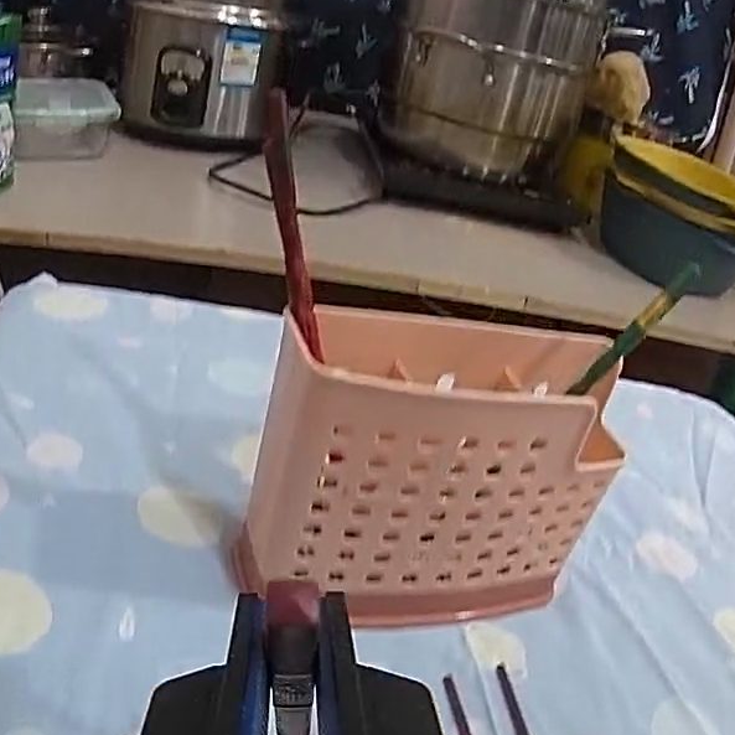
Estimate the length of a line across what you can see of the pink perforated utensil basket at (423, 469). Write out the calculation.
True size ≈ 15.9 cm
Edge pixels: (415, 624), (450, 319)
Size in pixels = sqrt((450 - 415)^2 + (624 - 319)^2) = 307 px
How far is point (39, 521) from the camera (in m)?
0.394
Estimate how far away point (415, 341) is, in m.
0.365
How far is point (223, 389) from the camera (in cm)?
53.5
